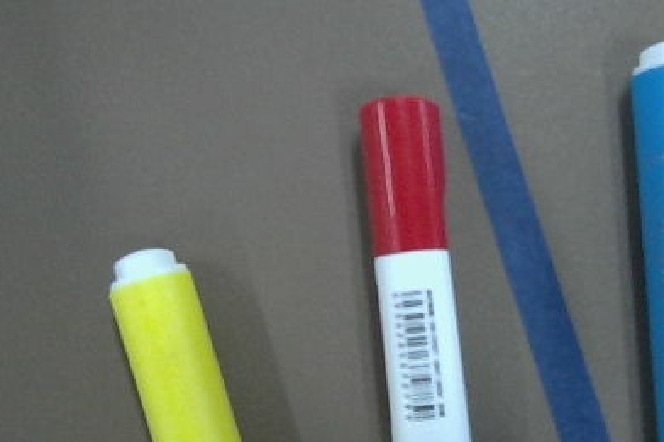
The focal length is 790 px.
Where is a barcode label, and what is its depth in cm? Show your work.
Location: (414, 305)
Edge pixels: (410, 290), (424, 420)
Size in the image = √((424 − 410)² + (420 − 290)²) = 131 px
Physical size ≈ 2.4 cm
Distance = focal length × physical size ÷ size in the image = 790 × 2.4 ÷ 131 = 14.5 cm
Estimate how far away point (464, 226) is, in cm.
16.7
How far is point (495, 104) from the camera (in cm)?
17.1
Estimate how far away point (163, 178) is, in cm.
16.7
